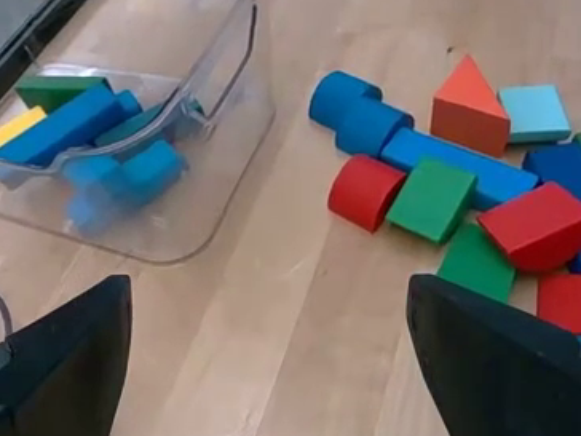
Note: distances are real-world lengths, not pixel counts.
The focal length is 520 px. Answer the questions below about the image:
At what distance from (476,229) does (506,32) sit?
0.555 ft

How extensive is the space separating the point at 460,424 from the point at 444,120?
0.766 ft

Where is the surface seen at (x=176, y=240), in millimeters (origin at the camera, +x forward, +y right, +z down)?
(290, -66, 13)

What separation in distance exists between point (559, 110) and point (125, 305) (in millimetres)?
268

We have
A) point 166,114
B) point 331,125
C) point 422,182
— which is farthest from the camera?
point 331,125

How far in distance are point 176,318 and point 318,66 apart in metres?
0.205

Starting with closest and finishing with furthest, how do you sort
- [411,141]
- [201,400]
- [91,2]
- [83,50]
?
[201,400] < [411,141] < [83,50] < [91,2]

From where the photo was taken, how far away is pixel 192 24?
0.419 m

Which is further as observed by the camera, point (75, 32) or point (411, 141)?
point (75, 32)

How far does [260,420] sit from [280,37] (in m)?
0.279

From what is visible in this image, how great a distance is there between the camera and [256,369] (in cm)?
24.1

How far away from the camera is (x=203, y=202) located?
11.96 inches

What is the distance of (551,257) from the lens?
24.3 centimetres

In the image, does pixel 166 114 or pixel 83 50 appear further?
pixel 83 50

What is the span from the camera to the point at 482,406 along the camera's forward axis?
3.32 inches

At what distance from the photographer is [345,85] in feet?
1.044

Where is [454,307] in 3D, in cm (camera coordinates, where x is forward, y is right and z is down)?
(9.1, 2.7, 1.5)

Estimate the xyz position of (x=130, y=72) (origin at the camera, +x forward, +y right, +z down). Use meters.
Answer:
(0.393, -0.126, -0.114)

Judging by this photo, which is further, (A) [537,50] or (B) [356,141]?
(A) [537,50]

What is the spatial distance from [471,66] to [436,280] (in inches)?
9.09

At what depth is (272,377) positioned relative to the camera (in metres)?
0.238

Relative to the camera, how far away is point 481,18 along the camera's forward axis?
1.225 feet

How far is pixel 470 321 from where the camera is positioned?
0.284ft
